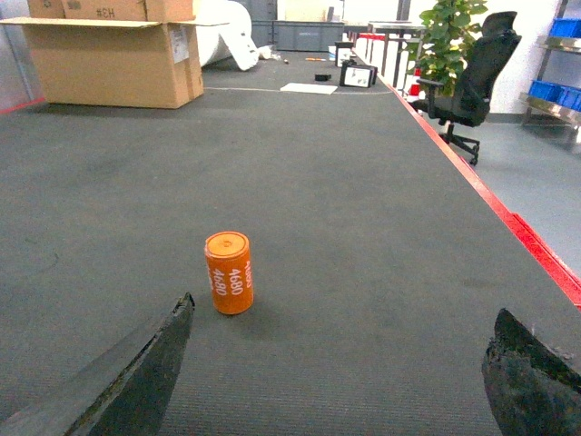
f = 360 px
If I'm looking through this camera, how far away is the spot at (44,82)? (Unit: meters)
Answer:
1.172 m
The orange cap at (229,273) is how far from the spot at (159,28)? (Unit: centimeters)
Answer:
98.7 cm
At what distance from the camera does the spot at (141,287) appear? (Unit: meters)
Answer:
0.436 m
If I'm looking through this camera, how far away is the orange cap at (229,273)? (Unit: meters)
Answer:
0.369 m
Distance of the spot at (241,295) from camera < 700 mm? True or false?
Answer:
true
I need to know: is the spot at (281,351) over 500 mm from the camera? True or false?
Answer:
false
